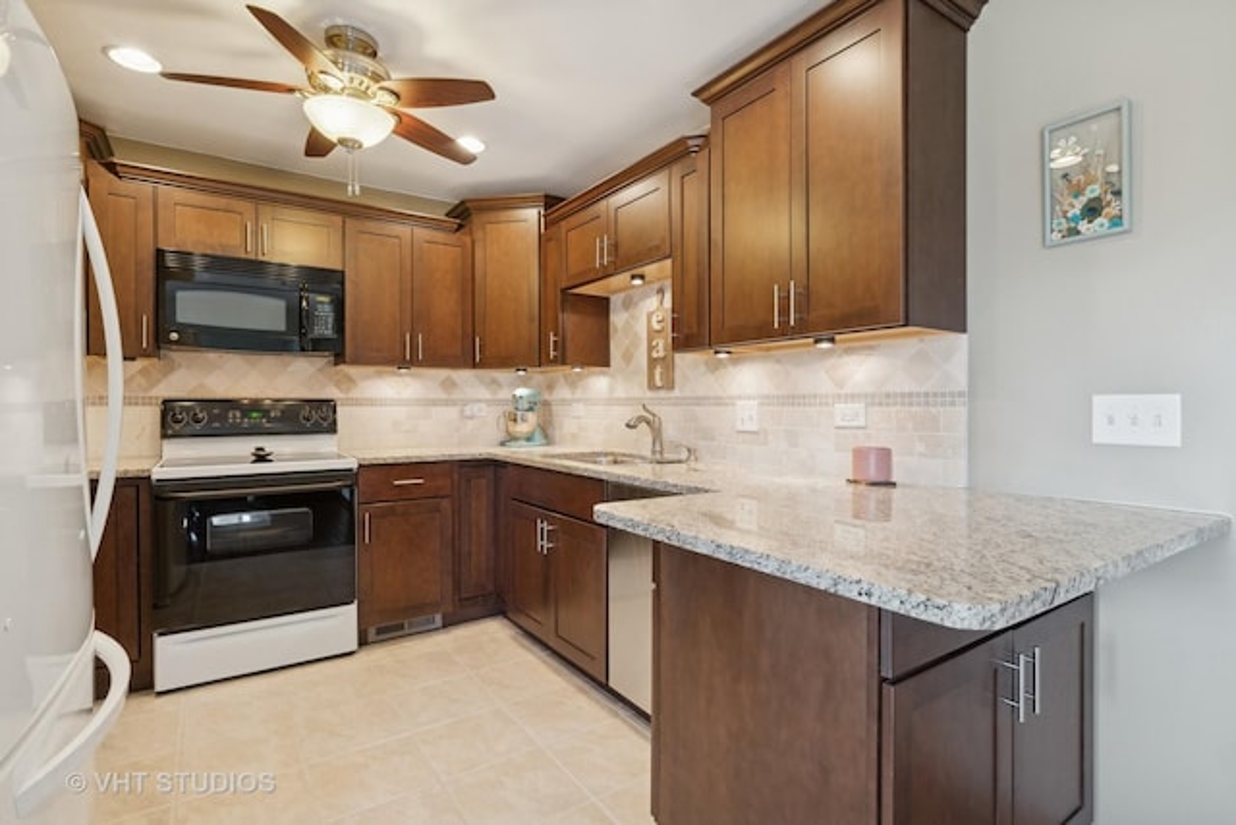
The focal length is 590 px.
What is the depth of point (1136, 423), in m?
1.400
